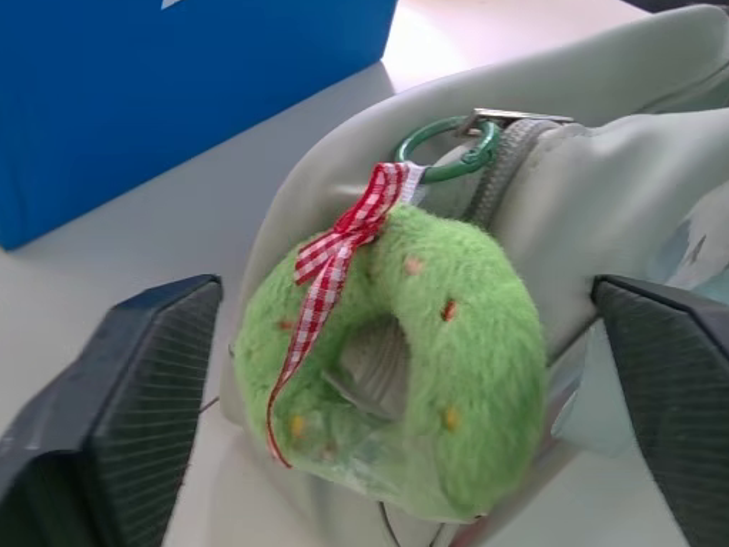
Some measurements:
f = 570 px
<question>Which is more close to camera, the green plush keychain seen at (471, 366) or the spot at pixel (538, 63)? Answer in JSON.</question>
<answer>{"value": "green plush keychain seen at (471, 366)"}</answer>
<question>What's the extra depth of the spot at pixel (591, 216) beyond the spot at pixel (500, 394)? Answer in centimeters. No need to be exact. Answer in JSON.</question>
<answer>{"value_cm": 2}</answer>
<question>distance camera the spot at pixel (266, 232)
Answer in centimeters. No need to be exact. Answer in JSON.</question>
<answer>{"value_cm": 12}</answer>
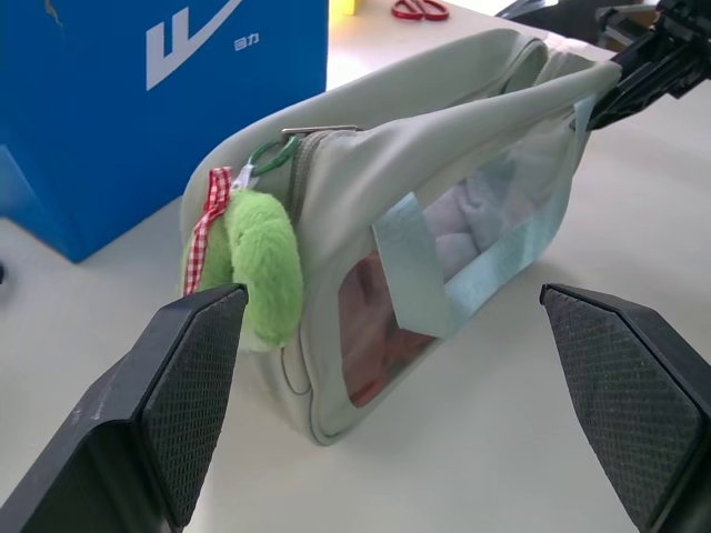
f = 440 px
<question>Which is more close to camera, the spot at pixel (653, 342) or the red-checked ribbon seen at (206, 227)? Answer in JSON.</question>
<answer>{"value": "spot at pixel (653, 342)"}</answer>
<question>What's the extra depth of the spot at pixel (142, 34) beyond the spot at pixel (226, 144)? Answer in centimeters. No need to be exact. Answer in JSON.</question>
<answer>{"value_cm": 10}</answer>
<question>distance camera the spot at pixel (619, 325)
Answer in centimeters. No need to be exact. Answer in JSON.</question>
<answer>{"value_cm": 7}</answer>
